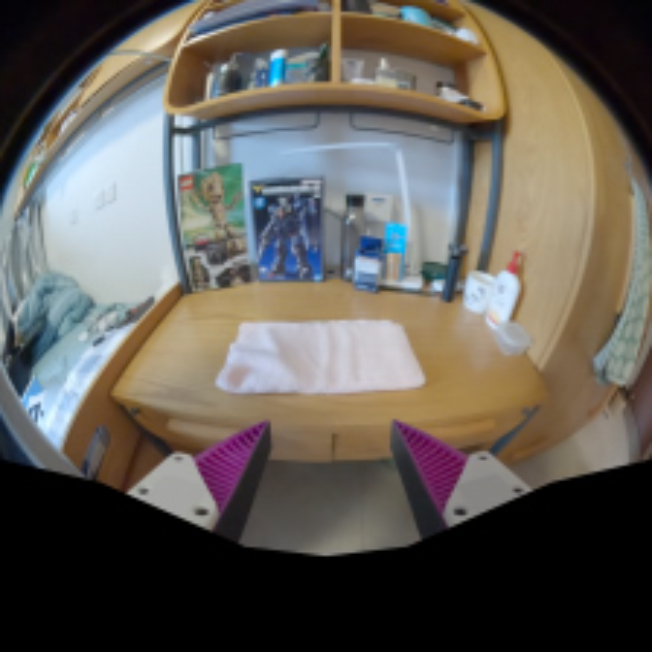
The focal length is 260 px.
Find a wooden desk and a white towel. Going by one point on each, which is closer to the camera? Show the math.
Wooden desk: at (176, 385), depth ≈ 40.5 cm
White towel: at (324, 356), depth ≈ 46.4 cm
Comparison: 40.5 < 46.4
Closer to the camera: wooden desk
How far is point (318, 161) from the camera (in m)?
0.687
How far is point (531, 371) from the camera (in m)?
0.418
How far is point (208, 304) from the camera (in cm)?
65.0
